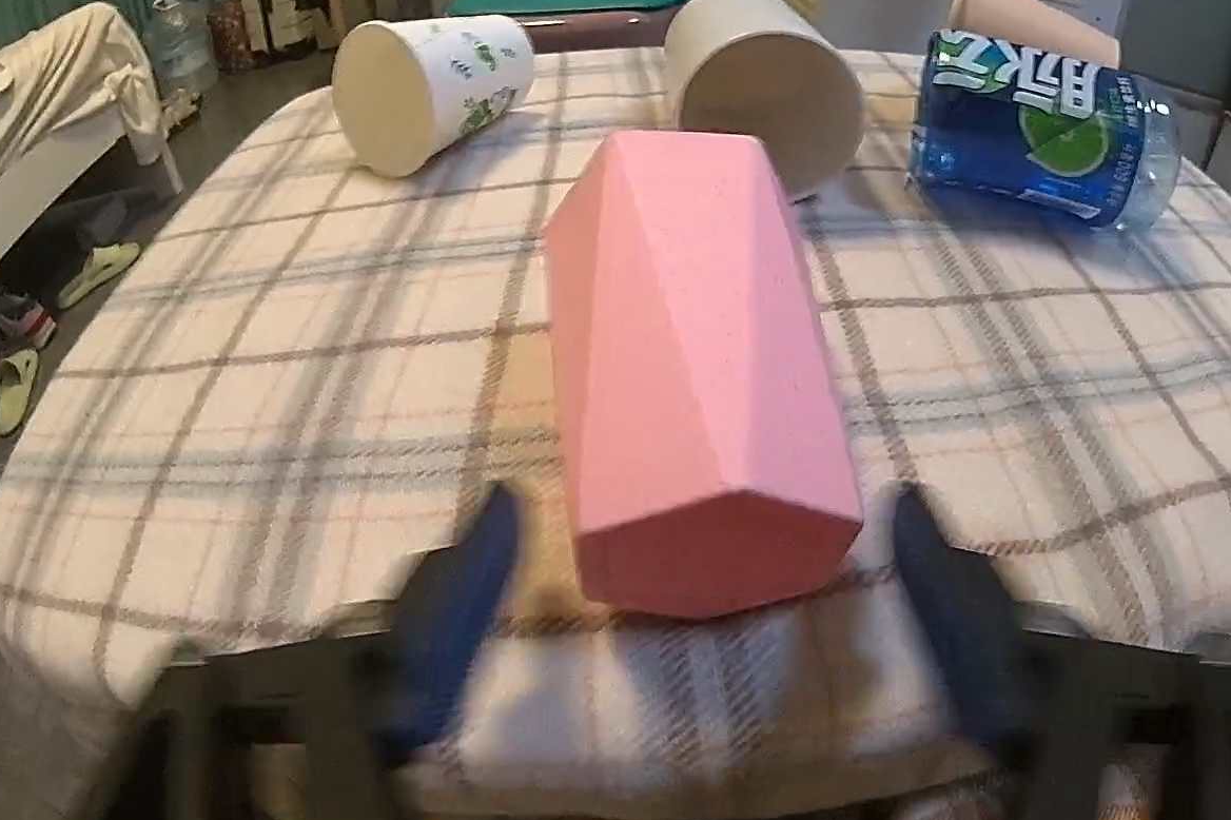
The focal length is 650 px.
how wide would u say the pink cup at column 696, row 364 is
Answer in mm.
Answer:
50 millimeters
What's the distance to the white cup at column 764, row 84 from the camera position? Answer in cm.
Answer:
21.6 centimeters
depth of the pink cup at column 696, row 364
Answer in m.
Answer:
0.103 meters
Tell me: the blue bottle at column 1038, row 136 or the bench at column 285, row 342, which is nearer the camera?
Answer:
The bench
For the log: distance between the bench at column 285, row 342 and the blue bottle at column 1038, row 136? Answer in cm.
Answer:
27.3 centimeters
